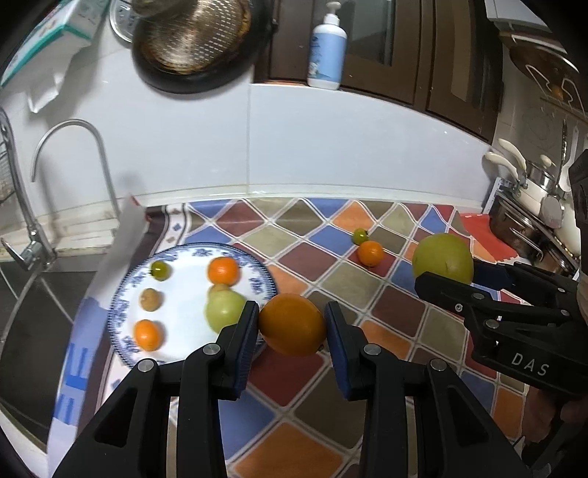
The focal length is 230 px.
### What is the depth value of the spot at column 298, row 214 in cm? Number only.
40.0

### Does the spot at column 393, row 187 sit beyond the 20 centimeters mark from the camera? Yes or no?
yes

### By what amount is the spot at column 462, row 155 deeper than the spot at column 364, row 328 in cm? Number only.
17.4

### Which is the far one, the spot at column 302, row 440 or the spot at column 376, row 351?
spot at column 302, row 440

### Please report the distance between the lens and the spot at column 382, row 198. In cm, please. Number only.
43.6

